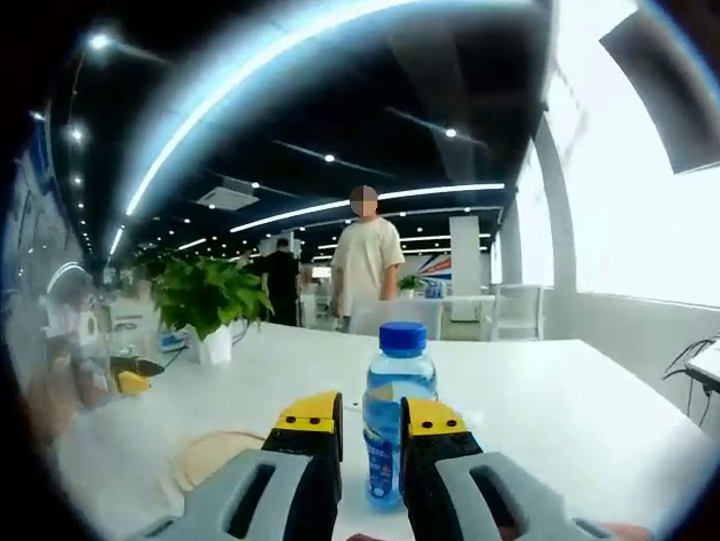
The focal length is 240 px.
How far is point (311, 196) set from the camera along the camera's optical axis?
13.868ft

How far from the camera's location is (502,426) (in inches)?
11.23

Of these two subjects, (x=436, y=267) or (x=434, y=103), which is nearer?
(x=434, y=103)

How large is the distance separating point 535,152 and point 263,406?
360.6cm

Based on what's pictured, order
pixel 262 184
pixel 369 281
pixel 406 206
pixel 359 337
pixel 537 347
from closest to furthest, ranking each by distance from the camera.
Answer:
pixel 537 347, pixel 359 337, pixel 369 281, pixel 262 184, pixel 406 206

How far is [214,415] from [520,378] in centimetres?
67.9

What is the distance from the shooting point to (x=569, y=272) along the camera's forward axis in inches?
61.44

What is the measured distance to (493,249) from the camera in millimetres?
5319

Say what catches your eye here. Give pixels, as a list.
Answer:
- white table (592, 420)
- bottle (397, 423)

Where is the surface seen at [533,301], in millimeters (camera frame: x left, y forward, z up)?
(-1492, 1690, -258)

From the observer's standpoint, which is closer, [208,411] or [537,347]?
[208,411]

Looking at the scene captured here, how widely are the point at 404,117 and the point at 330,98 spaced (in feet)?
2.95

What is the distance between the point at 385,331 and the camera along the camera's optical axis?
0.19 metres

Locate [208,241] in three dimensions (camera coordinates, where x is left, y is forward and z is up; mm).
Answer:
(3855, 5253, 748)

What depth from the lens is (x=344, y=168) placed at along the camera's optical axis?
137.66 inches

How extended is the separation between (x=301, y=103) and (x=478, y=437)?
9.672 ft

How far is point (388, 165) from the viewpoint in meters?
3.43

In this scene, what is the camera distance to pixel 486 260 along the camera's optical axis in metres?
5.45
